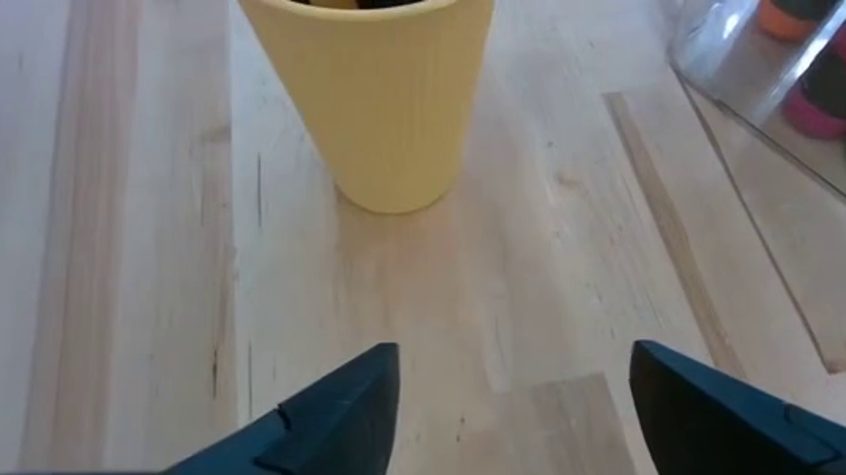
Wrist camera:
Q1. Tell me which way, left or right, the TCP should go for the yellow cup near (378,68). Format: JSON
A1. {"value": "left"}

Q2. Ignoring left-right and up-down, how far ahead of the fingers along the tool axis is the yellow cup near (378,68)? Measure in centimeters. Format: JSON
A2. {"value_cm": 5.1}

